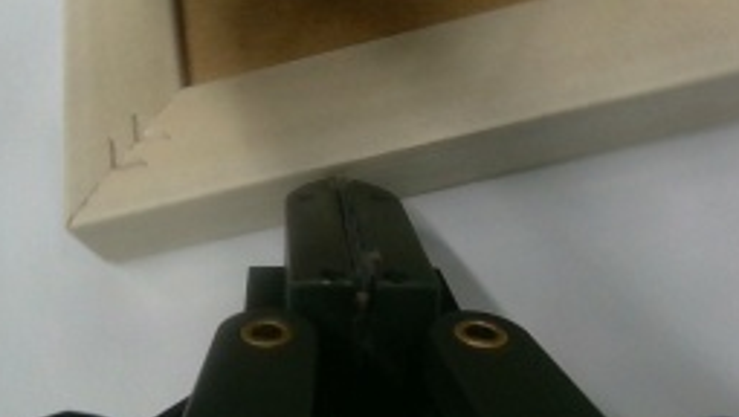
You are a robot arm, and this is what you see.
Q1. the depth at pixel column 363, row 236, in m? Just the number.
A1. 0.089

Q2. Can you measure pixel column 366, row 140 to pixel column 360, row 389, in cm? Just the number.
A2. 5.8

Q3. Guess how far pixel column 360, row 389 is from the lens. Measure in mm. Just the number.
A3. 80

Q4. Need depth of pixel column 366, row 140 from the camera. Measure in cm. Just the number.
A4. 12.6

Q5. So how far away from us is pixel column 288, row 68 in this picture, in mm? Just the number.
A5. 147

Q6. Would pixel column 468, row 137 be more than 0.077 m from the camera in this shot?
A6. Yes

